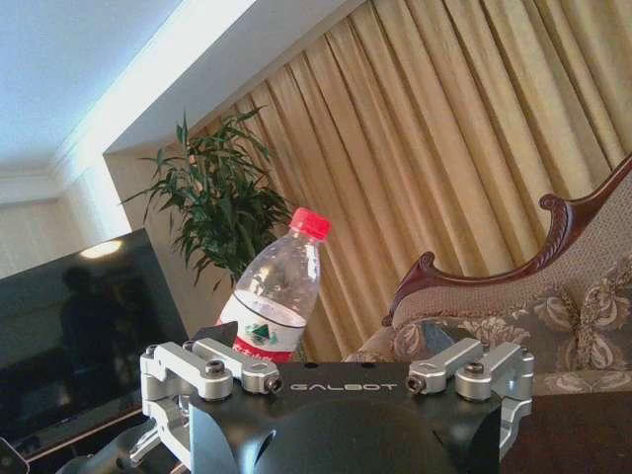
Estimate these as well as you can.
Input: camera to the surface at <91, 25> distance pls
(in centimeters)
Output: 184.5 cm
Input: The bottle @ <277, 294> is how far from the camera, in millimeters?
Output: 304 mm
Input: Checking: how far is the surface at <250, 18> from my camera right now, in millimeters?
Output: 1884 mm
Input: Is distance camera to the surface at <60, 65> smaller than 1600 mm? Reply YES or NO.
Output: NO
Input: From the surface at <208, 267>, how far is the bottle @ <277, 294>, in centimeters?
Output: 291.4 cm
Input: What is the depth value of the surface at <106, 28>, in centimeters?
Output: 190.4 cm
